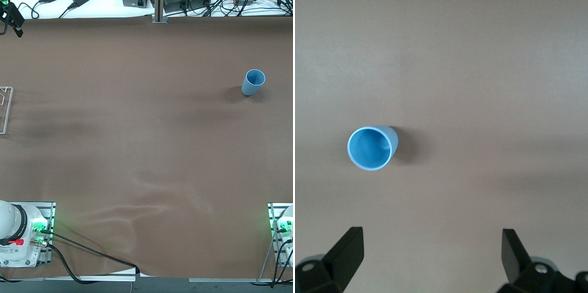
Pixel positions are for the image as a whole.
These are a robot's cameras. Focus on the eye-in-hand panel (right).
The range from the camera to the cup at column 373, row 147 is 51.1 cm.
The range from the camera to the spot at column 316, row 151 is 53.4 cm.
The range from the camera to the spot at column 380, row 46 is 47.9 cm.
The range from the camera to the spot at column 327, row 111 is 51.4 cm.
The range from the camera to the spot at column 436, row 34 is 46.7 cm.
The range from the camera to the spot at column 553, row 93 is 47.9 cm.
